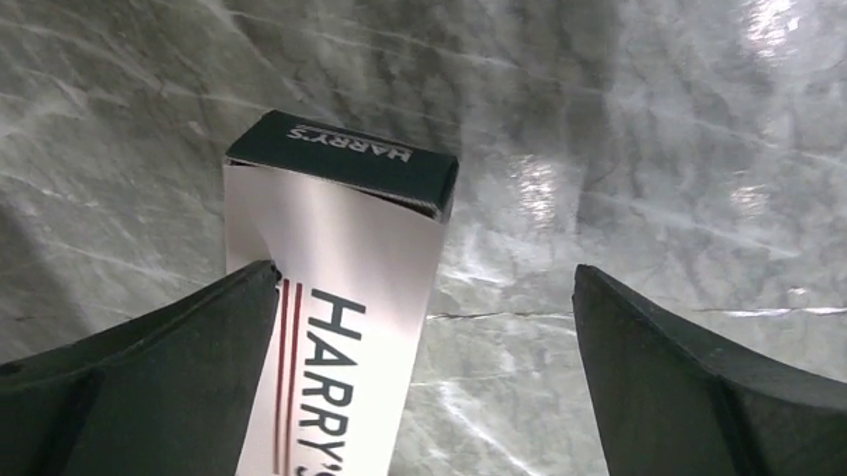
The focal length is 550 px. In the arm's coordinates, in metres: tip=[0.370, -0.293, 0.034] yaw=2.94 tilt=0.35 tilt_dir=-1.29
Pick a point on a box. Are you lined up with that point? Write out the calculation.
Box: at (347, 207)
Going straight down, the gripper lands at: (425, 275)
Gap right in the picture ≈ -0.018 m
Gap up in the picture ≈ 0.025 m
Picture right, in the arm's axes = (cos(yaw), sin(yaw)) = (cos(2.94), sin(2.94)) = (-0.980, 0.200)
Picture up, in the arm's axes = (-sin(yaw), cos(yaw)) = (-0.200, -0.980)
Move = gap right × picture right + gap up × picture up = -0.018 × (-0.980, 0.200) + 0.025 × (-0.200, -0.980) = (0.013, -0.028) m
Goal = tip + move = (0.370, -0.293) + (0.013, -0.028) = (0.383, -0.321) m
Distance to move = √(0.013² + (-0.028)²) = 0.031 m
Lined up (within 0.02 m)? 0.031 ≥ 0.02, so no
